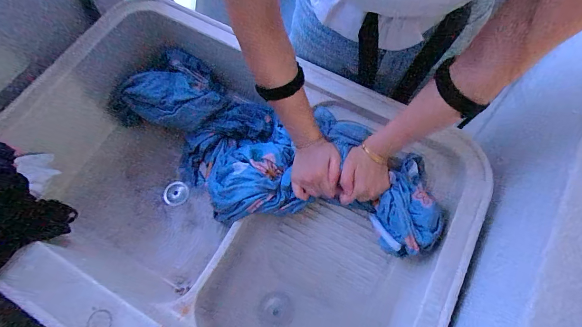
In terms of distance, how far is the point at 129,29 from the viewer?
0.70 metres

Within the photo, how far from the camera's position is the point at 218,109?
74.3 centimetres

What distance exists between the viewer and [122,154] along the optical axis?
757mm

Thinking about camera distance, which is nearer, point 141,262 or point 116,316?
point 116,316

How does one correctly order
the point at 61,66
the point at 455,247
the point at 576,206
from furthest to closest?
the point at 61,66
the point at 455,247
the point at 576,206

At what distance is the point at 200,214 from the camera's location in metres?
0.72

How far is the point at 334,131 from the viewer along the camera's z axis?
1.820 ft

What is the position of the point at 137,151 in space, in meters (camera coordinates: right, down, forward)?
(-0.386, -0.030, 0.787)

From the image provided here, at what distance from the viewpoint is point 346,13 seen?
46.5cm

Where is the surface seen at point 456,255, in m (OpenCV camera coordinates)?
(0.260, 0.145, 0.477)

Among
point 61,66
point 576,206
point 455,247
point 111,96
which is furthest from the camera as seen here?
point 111,96

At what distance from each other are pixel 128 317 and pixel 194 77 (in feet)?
1.68

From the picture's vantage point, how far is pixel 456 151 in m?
0.56

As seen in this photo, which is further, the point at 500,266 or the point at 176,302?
the point at 176,302

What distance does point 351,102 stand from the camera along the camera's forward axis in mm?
592

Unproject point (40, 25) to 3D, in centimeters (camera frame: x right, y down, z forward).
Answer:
(-51.9, -28.7, 65.5)

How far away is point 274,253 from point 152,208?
1.162 feet

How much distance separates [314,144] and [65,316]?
0.45 meters

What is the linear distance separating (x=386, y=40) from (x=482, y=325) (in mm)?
427

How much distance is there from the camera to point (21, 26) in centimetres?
61.3

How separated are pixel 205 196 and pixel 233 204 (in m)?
0.20

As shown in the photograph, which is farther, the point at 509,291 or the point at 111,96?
the point at 111,96

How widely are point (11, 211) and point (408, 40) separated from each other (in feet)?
2.22
